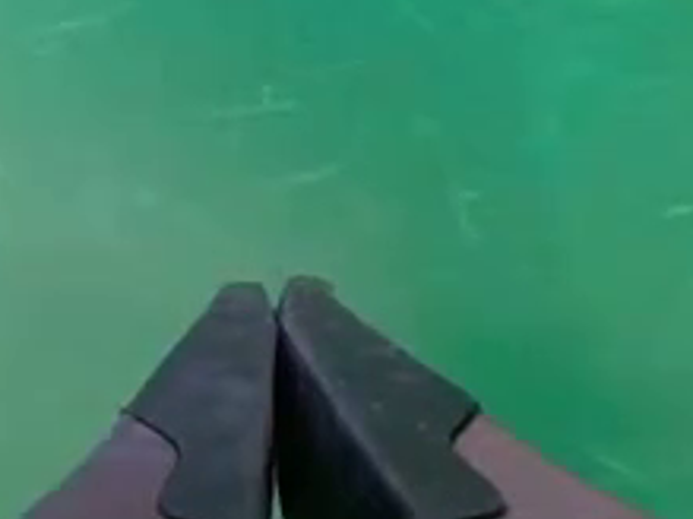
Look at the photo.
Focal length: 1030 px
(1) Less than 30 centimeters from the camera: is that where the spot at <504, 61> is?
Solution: yes
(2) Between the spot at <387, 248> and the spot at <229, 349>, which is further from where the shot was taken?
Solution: the spot at <387, 248>
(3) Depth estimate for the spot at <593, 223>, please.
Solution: 19.4 centimeters
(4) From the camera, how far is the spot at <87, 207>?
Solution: 20.5 centimeters
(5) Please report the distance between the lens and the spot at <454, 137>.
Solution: 19.7 centimeters
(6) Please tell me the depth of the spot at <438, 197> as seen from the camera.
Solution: 19.7 centimeters
